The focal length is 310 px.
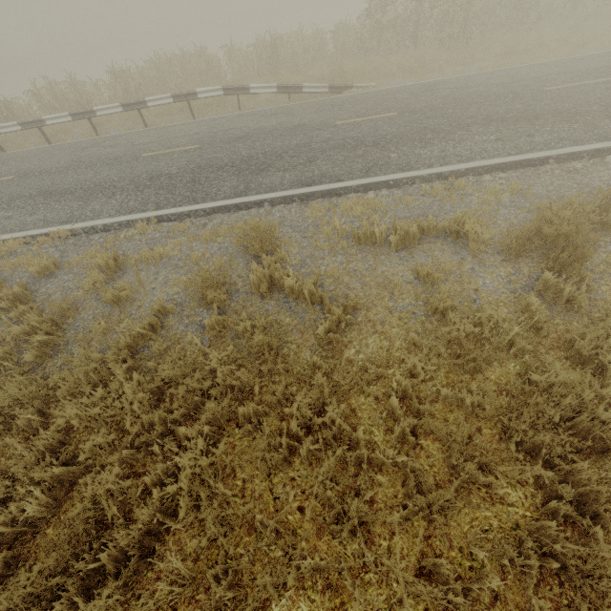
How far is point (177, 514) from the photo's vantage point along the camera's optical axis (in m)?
2.94

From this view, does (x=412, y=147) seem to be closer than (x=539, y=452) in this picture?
No

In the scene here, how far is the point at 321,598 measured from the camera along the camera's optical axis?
94.7 inches

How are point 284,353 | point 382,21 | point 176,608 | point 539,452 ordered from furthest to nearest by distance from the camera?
point 382,21, point 284,353, point 539,452, point 176,608

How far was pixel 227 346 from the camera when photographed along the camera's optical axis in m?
4.02

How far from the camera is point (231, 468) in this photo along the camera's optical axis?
3162mm

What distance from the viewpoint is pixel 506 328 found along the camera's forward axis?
3830mm

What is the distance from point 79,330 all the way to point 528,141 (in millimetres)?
9342

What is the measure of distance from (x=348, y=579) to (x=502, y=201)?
602cm

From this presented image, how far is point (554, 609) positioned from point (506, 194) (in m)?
5.78

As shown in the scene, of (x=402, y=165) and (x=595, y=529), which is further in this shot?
(x=402, y=165)

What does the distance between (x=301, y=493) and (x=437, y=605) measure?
4.25 ft

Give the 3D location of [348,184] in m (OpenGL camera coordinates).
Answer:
(0.91, 2.54, -6.42)

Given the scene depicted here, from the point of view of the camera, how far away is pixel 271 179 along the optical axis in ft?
22.9

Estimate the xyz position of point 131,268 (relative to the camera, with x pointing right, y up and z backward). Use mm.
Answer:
(-3188, 673, -5590)

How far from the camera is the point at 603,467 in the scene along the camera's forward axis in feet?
8.85

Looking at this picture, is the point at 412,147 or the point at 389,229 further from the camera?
the point at 412,147

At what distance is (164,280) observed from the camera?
522cm

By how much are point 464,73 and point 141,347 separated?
14541 mm

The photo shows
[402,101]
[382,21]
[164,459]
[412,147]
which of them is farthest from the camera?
[382,21]

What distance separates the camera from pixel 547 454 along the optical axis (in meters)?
2.78

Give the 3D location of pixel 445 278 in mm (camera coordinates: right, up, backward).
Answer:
(1998, 389, -4363)
